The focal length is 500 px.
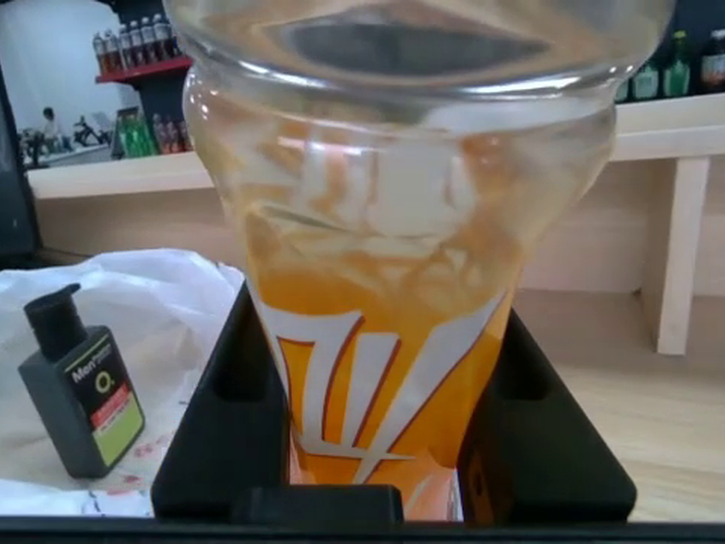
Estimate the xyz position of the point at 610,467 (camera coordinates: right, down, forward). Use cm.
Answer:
(3.4, 2.7, 7.0)

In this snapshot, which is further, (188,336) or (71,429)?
(188,336)

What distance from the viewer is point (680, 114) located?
0.377 meters

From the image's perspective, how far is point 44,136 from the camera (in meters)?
4.197

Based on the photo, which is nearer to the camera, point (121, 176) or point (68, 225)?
point (121, 176)

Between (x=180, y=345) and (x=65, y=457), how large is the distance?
5.36 inches

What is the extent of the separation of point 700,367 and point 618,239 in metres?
0.137

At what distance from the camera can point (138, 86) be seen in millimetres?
2121

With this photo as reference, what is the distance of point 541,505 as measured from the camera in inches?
2.57

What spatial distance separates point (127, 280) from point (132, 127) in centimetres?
179.4

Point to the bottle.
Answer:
[399,287]

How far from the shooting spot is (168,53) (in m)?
1.954

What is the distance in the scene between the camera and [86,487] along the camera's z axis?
343mm

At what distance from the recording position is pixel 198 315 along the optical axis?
0.442 meters

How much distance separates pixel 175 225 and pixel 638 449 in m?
0.568

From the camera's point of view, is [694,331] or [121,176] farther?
[121,176]

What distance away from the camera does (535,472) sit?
0.068 metres

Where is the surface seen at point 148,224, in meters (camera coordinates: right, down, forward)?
(-0.298, -0.066, 0.671)
